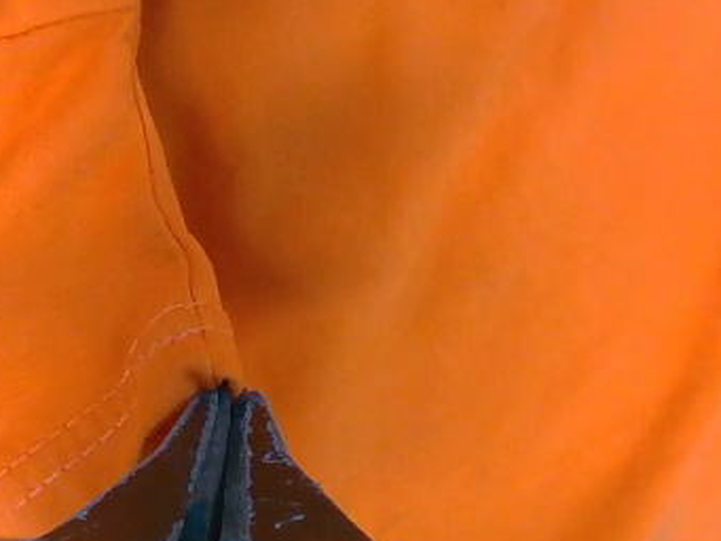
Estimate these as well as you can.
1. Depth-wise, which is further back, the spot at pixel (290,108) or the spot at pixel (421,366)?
It's the spot at pixel (421,366).
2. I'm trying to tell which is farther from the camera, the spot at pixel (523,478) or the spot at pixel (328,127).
The spot at pixel (523,478) is farther.
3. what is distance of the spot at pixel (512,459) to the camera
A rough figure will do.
Looks like 9 inches.
